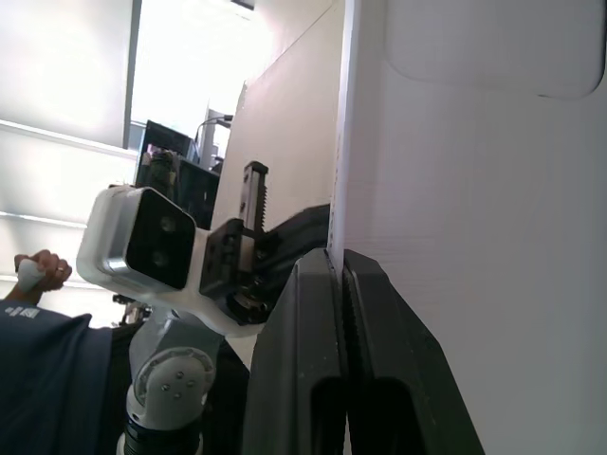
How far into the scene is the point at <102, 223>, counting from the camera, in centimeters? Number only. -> 16.2
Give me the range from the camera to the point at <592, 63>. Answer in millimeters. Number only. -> 141
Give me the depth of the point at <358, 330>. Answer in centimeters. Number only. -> 6.5
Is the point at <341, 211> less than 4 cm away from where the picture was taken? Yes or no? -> no
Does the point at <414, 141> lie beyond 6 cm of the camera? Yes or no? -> yes
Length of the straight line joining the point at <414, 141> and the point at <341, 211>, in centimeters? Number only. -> 5.0
